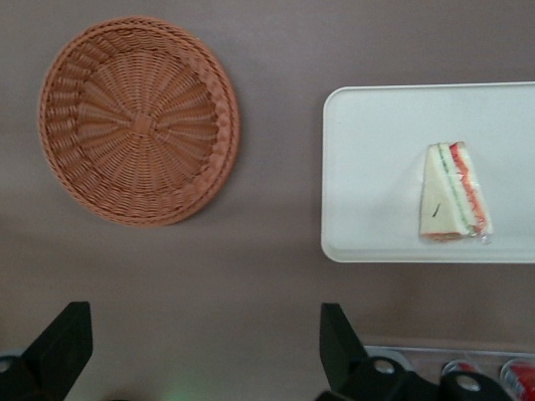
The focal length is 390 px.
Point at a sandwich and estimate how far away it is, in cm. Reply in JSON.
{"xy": [456, 194], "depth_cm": 51.4}
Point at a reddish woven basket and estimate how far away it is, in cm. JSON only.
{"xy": [140, 120], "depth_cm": 58.2}
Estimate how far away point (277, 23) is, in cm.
55.5
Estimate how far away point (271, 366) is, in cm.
65.9
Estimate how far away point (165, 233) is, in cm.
63.1
